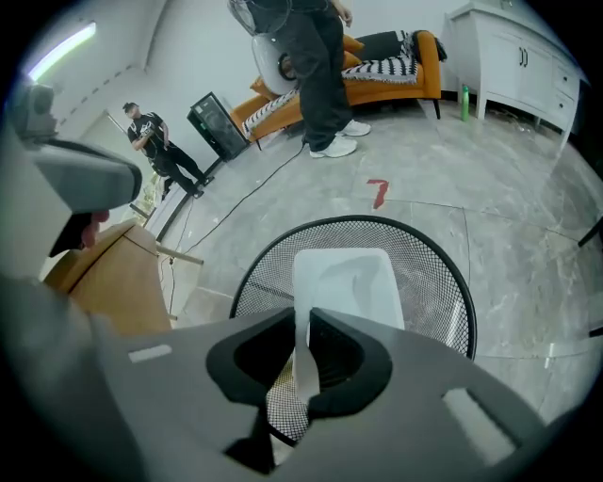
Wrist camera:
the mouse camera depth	can't see any mouse
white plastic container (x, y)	(343, 281)
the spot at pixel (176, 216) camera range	210.5 centimetres
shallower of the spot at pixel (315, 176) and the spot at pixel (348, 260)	the spot at pixel (348, 260)
